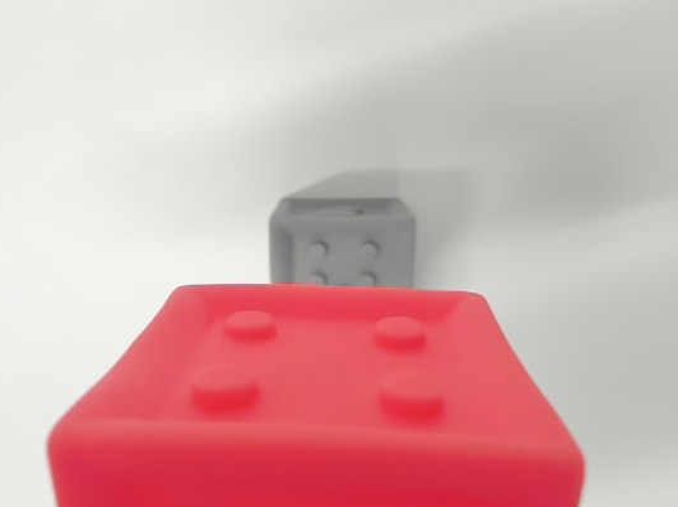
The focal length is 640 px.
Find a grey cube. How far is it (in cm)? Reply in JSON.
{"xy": [327, 240], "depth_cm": 24.2}
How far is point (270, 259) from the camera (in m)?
0.240
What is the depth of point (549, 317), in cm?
30.5
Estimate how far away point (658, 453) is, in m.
0.326
